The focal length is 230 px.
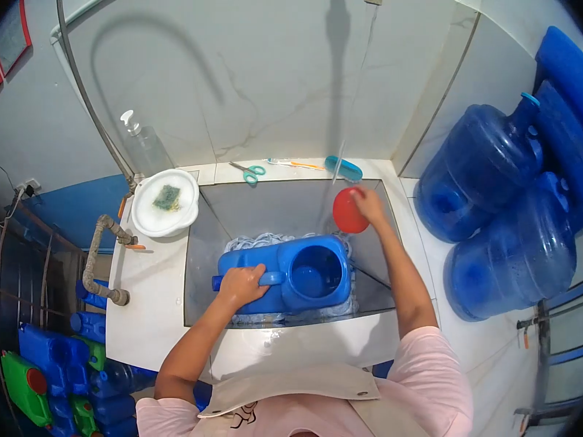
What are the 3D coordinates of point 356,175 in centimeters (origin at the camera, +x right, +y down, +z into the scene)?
(19.8, -13.0, 65.4)

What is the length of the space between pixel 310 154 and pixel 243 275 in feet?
1.399

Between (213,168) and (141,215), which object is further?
(213,168)

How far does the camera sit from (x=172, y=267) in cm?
51.7

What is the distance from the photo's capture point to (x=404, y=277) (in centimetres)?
36.9

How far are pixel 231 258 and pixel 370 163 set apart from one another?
52.6 cm

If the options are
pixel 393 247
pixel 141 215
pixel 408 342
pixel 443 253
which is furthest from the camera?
pixel 443 253

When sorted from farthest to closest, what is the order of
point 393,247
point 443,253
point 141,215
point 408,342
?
1. point 443,253
2. point 141,215
3. point 393,247
4. point 408,342

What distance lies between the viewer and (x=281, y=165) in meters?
0.677

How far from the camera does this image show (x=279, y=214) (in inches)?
37.07

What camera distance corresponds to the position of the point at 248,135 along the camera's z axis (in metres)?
0.597

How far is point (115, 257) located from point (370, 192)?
72.5 centimetres

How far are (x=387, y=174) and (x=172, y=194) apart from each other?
0.660m

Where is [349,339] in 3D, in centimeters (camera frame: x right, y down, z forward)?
(13.6, 28.1, 45.6)

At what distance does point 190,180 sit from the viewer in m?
0.554

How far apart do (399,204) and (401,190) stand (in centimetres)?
5.9

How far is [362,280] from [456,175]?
1.967 ft

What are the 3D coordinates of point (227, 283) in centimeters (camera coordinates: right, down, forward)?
(-13.2, 13.3, 43.4)

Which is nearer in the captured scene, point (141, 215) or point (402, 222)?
point (141, 215)

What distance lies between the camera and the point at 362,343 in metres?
0.451

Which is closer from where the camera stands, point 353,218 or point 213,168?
point 353,218

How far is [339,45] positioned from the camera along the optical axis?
0.377 metres

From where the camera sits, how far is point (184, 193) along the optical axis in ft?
1.810
